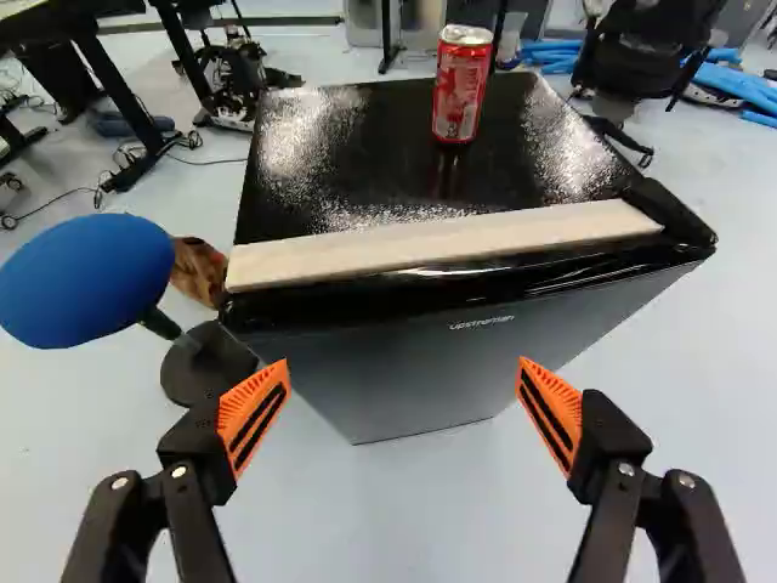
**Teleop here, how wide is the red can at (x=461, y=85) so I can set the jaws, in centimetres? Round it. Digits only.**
6

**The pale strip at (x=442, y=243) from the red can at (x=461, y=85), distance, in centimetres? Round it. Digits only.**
19

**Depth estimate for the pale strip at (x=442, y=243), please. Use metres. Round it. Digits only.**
0.28

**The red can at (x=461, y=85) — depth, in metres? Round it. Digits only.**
0.32

